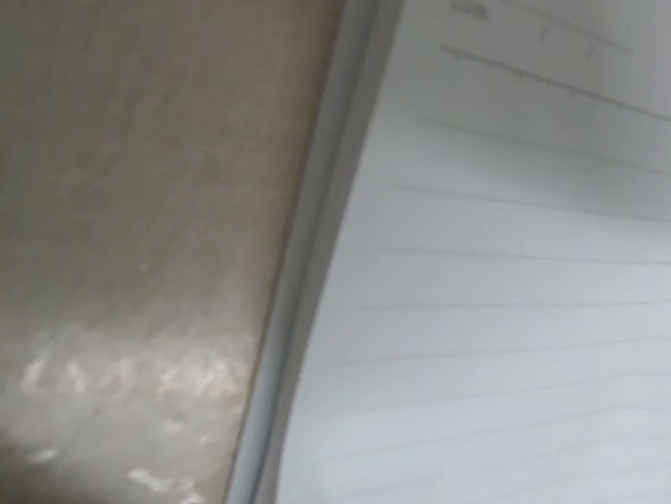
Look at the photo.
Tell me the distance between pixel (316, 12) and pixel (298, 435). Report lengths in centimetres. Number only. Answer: 5
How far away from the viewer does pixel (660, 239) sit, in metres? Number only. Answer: 0.11
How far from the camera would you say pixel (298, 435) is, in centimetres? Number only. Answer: 10
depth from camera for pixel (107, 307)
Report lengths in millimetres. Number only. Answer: 80
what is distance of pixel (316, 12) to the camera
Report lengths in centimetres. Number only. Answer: 7
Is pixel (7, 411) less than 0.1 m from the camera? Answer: Yes.
